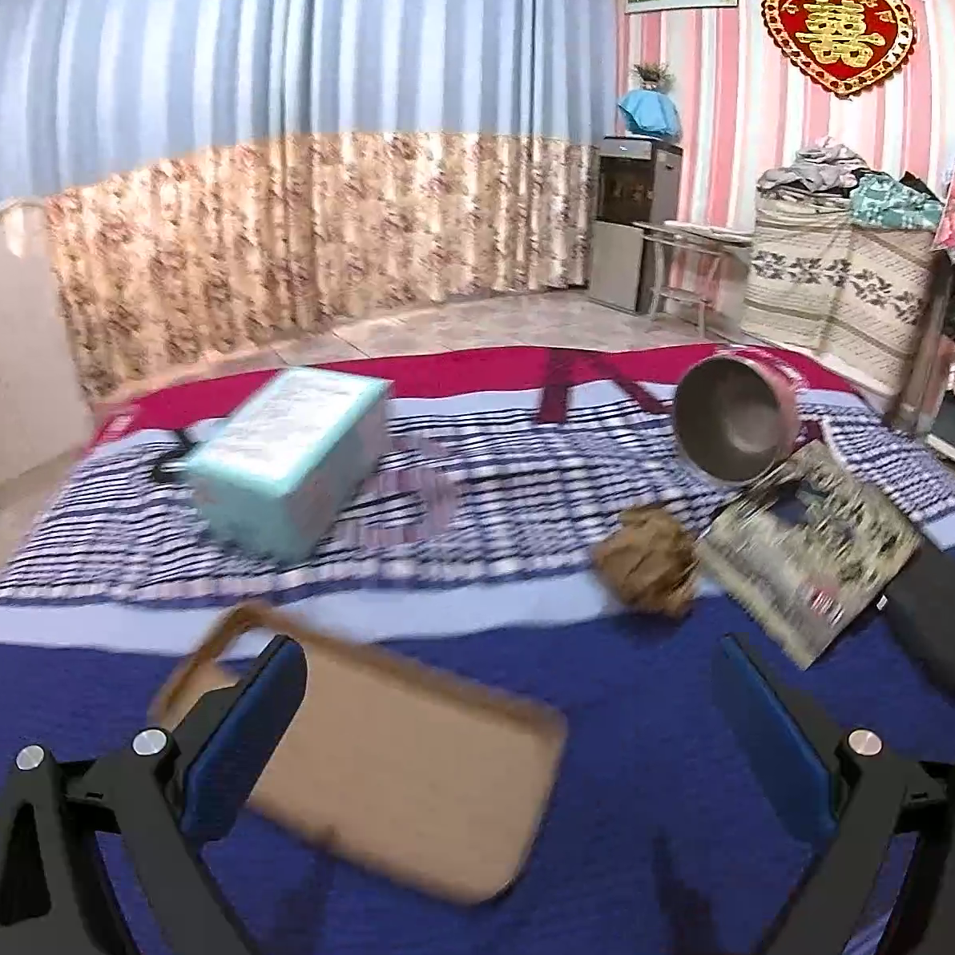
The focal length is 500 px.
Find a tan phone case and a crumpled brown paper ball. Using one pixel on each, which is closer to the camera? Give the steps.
Tan phone case: pixel (386, 780), depth ~ 14.5 cm
Crumpled brown paper ball: pixel (648, 566), depth ~ 19.6 cm
Comparison: 14.5 < 19.6
Closer to the camera: tan phone case
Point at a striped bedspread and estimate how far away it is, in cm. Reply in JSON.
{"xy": [626, 897], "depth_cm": 11.2}
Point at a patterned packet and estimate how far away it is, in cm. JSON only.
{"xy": [811, 544], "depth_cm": 21.4}
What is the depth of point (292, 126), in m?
1.482
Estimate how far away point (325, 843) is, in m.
0.123
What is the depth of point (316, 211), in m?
1.795
